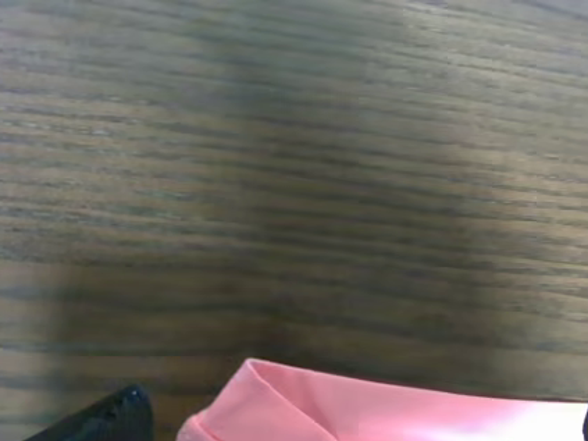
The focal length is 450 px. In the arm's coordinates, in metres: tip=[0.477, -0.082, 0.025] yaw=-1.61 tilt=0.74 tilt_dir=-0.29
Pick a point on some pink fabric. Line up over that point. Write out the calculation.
Pink fabric: pixel (305, 433)
Spot straight below the gripper: (332, 400)
Gap right in the image ≈ -0.007 m
Gap up in the image ≈ -0.009 m
Image right, in the arm's axes = (cos(yaw), sin(yaw)) = (cos(-1.61), sin(-1.61)) = (-0.039, -0.999)
Image up, in the arm's axes = (-sin(yaw), cos(yaw)) = (0.999, -0.039)
Move = gap right * image right + gap up * image up = -0.007 * (-0.039, -0.999) + (-0.009) * (0.999, -0.039) = (-0.009, 0.007) m
Goal = tip + move = (0.477, -0.082) + (-0.009, 0.007) = (0.468, -0.075) m
Distance to move = sqrt((-0.009)^2 + 0.007^2) = 0.011 m
Lined up before the move (within 0.02 m)? 0.011 < 0.02, so yes
